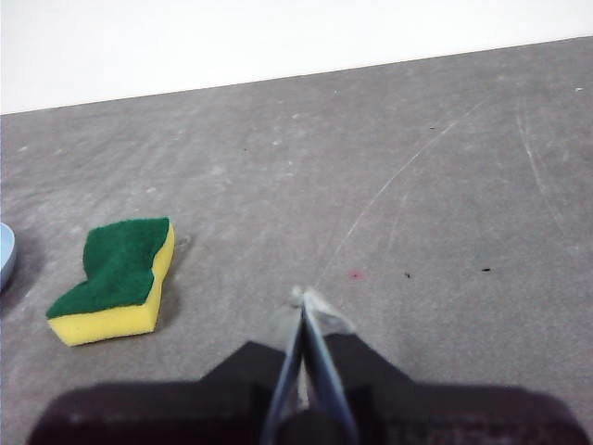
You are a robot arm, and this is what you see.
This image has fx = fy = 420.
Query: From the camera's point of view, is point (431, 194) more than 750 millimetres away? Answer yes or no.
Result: No.
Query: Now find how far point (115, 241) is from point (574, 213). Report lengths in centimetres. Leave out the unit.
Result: 35.5
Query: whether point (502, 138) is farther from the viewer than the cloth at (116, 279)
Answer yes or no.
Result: Yes.
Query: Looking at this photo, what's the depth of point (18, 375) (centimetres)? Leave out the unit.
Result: 27.5
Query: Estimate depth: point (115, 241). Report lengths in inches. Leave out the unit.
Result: 12.8
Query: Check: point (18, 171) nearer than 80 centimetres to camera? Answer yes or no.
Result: Yes.
